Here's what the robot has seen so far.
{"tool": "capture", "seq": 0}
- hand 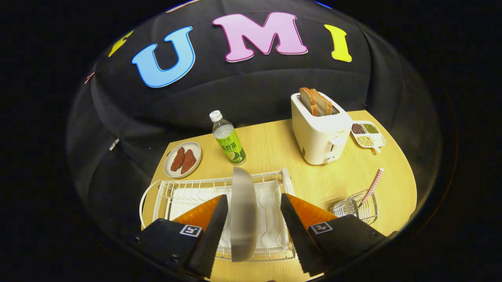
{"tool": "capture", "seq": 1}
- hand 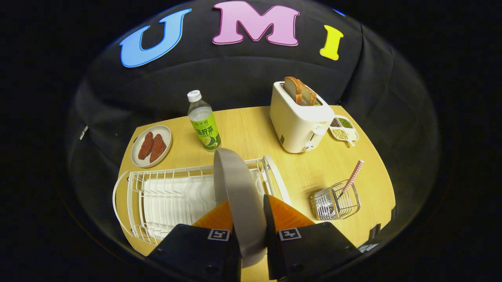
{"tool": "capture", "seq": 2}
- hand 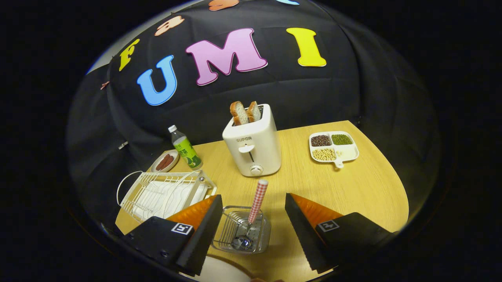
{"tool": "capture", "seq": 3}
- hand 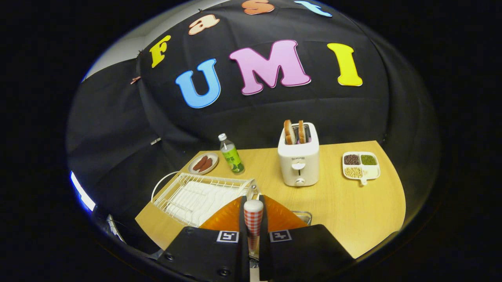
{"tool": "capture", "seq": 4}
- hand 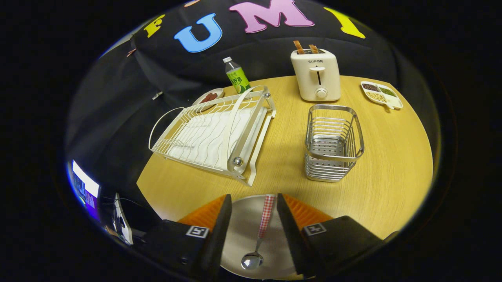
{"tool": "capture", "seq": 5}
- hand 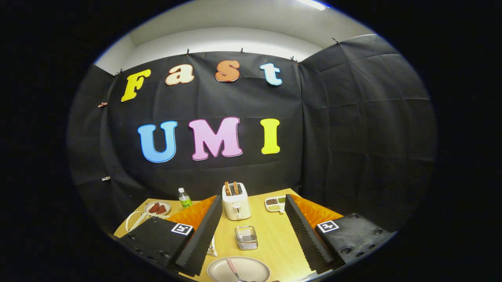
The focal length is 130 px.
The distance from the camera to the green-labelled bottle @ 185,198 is 53.7 centimetres.
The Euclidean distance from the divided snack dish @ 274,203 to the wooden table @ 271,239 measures 29.7 centimetres.
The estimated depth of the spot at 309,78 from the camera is 91.5 centimetres.
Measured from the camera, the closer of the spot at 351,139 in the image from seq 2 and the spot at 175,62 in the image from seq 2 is the spot at 351,139 in the image from seq 2.
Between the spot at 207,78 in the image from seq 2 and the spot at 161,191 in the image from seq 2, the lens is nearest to the spot at 161,191 in the image from seq 2.
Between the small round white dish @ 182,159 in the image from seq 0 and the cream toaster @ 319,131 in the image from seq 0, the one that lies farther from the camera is the small round white dish.
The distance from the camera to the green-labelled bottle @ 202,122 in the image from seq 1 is 27.6 centimetres.
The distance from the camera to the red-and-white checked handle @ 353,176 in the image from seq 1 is 20.6 centimetres.
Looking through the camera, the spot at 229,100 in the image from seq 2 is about 56.8 centimetres away.
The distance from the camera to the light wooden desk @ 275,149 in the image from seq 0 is 43.8 centimetres.
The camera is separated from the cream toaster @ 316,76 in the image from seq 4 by 24.5 centimetres.
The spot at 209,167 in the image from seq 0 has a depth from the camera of 43.2 centimetres.
